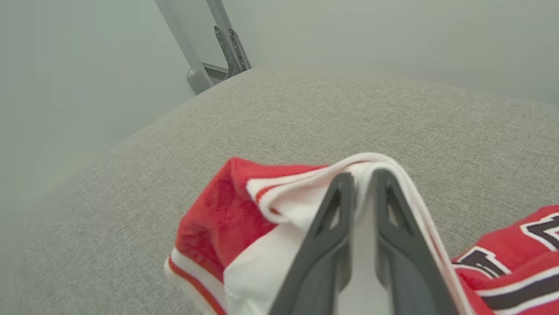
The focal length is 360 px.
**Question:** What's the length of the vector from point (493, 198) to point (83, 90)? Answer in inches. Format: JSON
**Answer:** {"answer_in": 32.5}

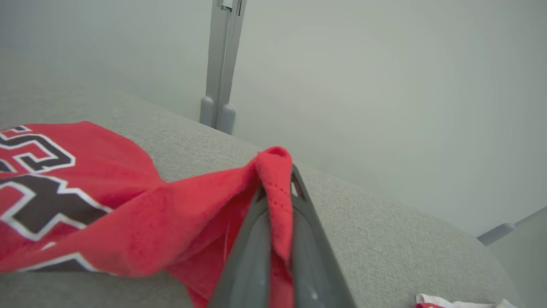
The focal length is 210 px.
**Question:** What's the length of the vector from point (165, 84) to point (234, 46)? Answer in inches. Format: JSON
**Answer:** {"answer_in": 10.1}

